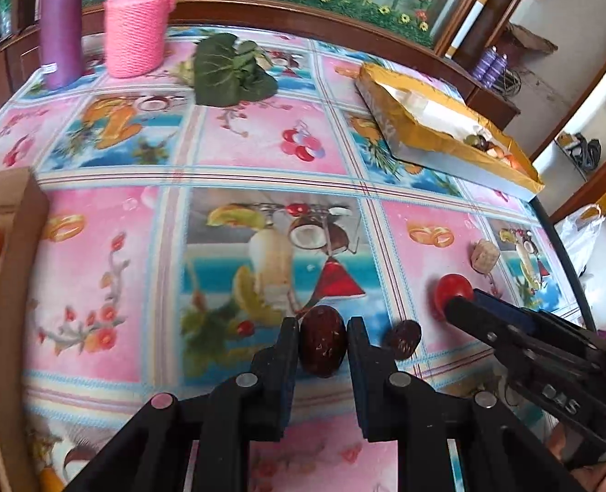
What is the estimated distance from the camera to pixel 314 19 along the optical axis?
2.790 ft

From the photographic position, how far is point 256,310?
0.15m

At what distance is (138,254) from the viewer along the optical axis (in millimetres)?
146

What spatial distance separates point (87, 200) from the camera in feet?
0.50

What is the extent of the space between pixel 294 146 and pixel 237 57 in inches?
5.04

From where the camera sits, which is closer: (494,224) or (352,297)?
(352,297)

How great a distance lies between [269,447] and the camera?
4.34 inches

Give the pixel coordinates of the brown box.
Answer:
[13, 310]

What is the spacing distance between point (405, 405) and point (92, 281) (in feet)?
0.54

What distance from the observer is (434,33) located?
0.96 metres

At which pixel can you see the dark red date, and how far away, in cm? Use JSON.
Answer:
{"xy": [323, 347], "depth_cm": 11.0}

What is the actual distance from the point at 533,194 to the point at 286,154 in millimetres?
389

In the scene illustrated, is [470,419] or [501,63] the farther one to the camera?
[501,63]

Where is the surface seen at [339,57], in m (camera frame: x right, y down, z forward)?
(0.054, -0.303, 0.377)

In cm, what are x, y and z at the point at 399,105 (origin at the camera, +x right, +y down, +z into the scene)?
(9.5, -14.2, 24.7)

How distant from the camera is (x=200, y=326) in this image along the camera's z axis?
0.14 metres

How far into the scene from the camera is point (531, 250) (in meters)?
0.27

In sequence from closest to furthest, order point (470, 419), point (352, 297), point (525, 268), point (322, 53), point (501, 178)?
point (470, 419) < point (352, 297) < point (525, 268) < point (501, 178) < point (322, 53)

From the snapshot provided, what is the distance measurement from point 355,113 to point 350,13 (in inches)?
40.51
